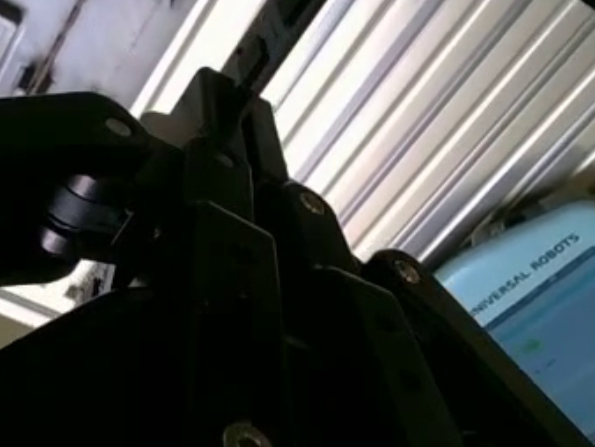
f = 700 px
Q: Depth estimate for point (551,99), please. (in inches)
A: 15.8
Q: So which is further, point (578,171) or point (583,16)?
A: point (578,171)
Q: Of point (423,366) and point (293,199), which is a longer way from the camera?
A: point (293,199)
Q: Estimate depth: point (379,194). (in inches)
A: 16.8
